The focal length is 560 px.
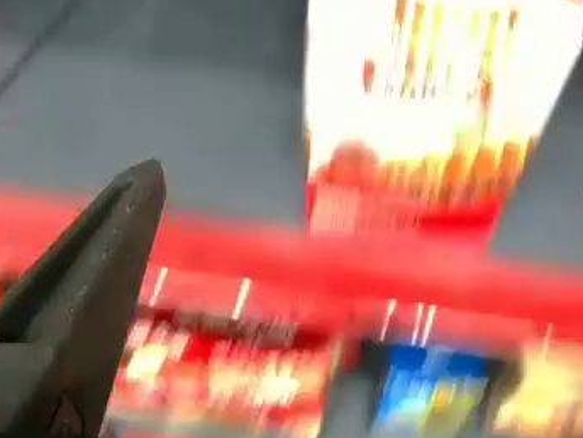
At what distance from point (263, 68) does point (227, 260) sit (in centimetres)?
14.4

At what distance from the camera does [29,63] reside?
35.3cm

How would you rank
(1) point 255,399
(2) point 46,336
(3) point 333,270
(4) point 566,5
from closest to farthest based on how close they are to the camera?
(2) point 46,336
(4) point 566,5
(3) point 333,270
(1) point 255,399

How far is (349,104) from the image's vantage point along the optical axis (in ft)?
0.612

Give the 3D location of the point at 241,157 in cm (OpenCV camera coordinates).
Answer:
(-2.6, -3.3, 30.1)

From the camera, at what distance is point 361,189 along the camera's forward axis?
0.222 metres

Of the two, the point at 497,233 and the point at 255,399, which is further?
the point at 255,399

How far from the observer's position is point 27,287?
0.289 ft

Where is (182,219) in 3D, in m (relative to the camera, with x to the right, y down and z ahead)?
(-0.052, 0.000, 0.275)

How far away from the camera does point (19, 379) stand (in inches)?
2.96

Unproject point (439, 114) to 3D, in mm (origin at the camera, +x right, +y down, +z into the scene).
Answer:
(51, -36, 186)

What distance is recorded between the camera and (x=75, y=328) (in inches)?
3.37

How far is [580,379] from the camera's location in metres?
0.477

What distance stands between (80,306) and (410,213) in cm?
16.6

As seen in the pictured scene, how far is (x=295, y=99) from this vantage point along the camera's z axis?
33.1cm

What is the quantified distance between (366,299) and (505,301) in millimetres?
65

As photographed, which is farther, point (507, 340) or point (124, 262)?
point (507, 340)

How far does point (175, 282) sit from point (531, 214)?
7.13 inches

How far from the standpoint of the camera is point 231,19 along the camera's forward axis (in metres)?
0.381

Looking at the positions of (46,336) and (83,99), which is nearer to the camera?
(46,336)

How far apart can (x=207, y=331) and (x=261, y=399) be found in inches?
3.24

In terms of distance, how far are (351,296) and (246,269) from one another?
0.166ft

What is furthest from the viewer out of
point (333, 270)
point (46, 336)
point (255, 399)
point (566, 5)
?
point (255, 399)
